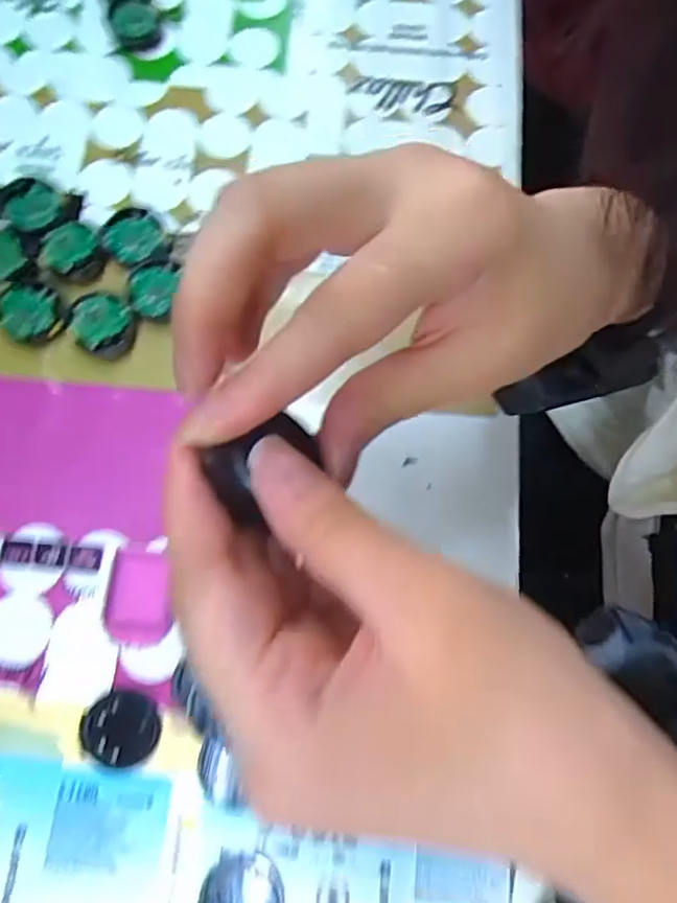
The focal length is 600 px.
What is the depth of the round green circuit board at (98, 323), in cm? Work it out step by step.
Edge pixels: (70, 319), (135, 319)
True size: about 3.0 cm
Size in the image = 135 - 70 = 65 px
Depth = focal length * true size / size in the image = 600 * 3.0 / 65 = 27.7 cm
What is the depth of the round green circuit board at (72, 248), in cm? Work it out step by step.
Edge pixels: (41, 247), (98, 247)
True size: about 2.7 cm
Size in the image = 98 - 41 = 57 px
Depth = focal length * true size / size in the image = 600 * 2.7 / 57 = 28.4 cm
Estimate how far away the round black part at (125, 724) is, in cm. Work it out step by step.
Edge pixels: (78, 729), (162, 729)
True size: about 3.2 cm
Size in the image = 162 - 78 = 84 px
Depth = focal length * true size / size in the image = 600 * 3.2 / 84 = 22.9 cm
